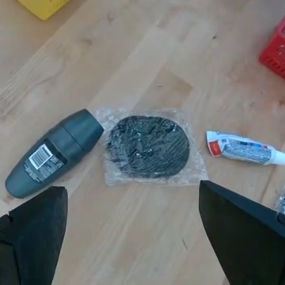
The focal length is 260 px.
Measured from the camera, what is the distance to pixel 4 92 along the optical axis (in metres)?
0.280

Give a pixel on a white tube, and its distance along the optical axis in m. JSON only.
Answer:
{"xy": [246, 149], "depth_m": 0.323}

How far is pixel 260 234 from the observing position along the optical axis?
73 mm

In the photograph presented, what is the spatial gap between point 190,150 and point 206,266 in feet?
0.425

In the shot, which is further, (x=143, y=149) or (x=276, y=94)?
(x=276, y=94)

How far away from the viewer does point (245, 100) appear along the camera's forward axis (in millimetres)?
367

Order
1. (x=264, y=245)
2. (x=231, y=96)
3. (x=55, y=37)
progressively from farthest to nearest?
1. (x=231, y=96)
2. (x=55, y=37)
3. (x=264, y=245)

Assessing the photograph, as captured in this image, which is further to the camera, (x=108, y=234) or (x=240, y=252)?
(x=108, y=234)

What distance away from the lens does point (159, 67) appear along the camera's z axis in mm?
348

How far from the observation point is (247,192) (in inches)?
12.85

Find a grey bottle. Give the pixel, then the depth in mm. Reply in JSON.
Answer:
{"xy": [54, 150], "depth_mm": 241}

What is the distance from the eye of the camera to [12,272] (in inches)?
2.17

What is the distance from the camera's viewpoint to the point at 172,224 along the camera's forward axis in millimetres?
290

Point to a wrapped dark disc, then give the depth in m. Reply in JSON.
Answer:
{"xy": [147, 146], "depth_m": 0.302}

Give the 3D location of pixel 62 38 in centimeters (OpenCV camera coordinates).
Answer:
(-10.3, -13.5, 32.3)

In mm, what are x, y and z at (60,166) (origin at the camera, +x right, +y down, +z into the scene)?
(-81, 24, 245)

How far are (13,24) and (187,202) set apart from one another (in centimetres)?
30.9

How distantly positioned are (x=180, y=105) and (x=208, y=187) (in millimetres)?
247

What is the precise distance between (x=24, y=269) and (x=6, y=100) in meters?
0.264

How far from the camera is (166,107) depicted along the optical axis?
0.332 meters
